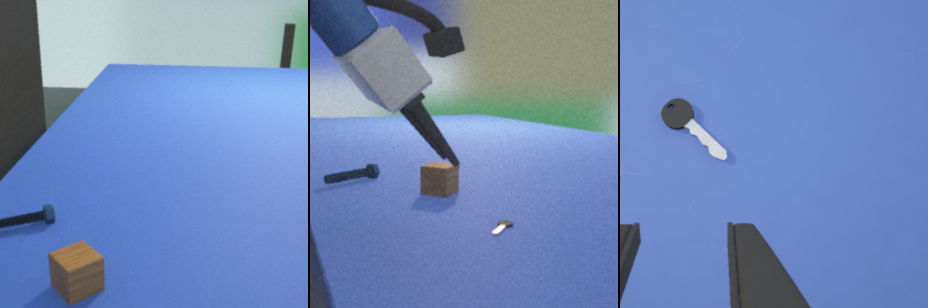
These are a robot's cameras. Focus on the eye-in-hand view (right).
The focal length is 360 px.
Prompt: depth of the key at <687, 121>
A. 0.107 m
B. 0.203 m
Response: B.

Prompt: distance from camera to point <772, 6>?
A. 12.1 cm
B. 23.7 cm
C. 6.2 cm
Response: B.

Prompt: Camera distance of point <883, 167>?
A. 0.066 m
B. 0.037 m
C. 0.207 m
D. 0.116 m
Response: C.

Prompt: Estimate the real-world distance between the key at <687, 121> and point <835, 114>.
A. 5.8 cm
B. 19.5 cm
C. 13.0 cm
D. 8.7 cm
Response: D.

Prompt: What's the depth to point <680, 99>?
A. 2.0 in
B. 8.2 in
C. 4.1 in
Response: B.

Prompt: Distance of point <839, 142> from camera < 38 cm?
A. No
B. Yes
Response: B.

